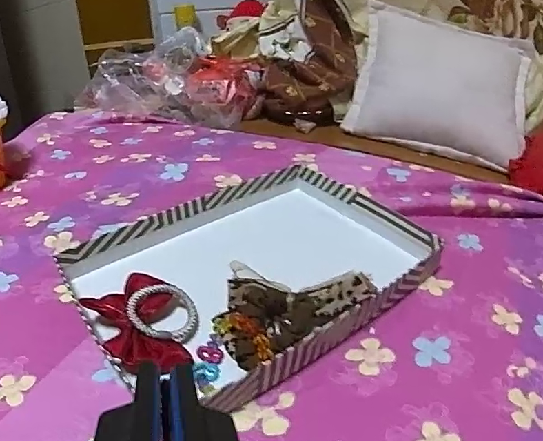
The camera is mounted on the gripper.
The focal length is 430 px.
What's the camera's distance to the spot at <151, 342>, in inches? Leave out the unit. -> 12.1
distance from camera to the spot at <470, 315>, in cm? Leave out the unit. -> 37.0
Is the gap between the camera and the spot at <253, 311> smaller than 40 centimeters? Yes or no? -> yes
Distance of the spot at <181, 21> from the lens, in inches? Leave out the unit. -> 45.5
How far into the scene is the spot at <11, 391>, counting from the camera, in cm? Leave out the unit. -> 26.8
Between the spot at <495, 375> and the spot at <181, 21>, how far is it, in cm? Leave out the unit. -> 119.7
